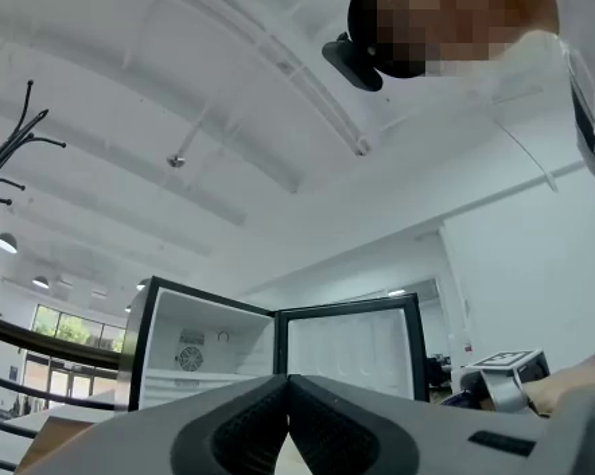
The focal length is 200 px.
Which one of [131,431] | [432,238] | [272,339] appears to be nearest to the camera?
[131,431]

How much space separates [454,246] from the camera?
1963mm

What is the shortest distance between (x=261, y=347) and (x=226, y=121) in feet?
7.159

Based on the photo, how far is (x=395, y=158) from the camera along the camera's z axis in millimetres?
2701

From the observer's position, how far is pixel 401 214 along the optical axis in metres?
2.298

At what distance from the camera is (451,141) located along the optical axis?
6.507ft

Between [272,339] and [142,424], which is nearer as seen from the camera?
[142,424]

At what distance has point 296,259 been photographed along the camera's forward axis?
9.718 ft

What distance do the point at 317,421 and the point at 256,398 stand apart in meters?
0.029

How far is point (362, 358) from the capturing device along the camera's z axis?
544 mm

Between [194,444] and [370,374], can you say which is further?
[370,374]

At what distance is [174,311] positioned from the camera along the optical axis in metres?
0.620

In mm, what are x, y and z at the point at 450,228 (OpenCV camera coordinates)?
(1735, -170, 2060)

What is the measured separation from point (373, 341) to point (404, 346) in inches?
3.79

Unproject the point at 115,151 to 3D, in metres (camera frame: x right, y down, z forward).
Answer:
(-1.861, -0.999, 1.661)

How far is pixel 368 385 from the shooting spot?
1.626ft

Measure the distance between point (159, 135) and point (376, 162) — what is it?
2734mm

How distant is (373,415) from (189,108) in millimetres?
2314

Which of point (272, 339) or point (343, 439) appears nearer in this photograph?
point (343, 439)

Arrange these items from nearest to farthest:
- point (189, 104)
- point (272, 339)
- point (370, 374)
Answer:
point (370, 374), point (272, 339), point (189, 104)

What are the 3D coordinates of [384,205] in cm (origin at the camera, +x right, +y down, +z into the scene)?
(109.1, -43.1, 251.3)

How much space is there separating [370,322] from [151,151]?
2530 millimetres

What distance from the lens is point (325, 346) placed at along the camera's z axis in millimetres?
610
